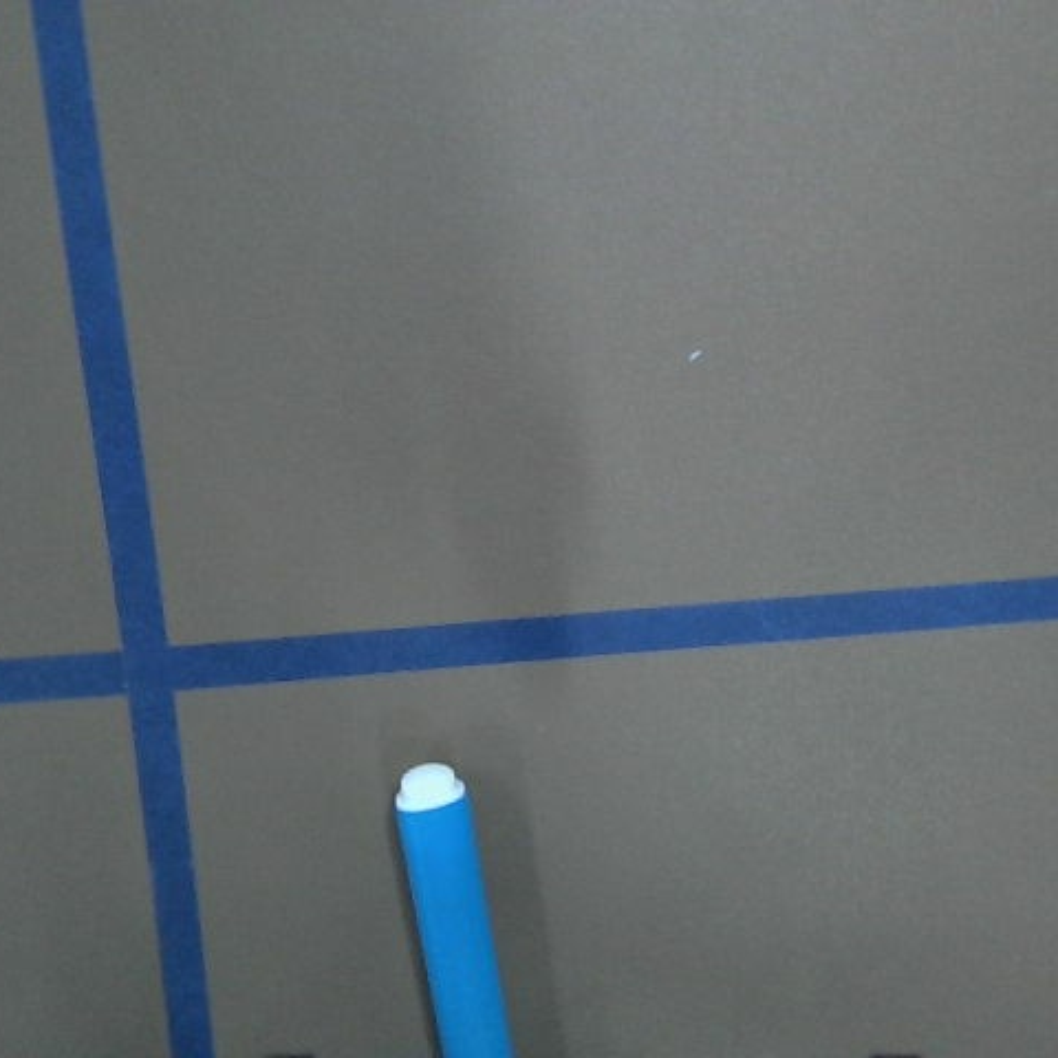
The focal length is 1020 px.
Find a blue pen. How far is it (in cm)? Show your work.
Pixel: (433, 803)
Opposite edges: (418, 919), (485, 907)
Size in pixels = sqrt((485 - 418)**2 + (919 - 907)**2) = 68 px
Real size ~ 1.5 cm
Depth = focal length * real size / size in pixels = 1020 * 1.5 / 68 = 22.5 cm
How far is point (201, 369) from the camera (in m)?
0.22
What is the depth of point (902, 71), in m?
0.22
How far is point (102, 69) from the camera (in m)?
0.21
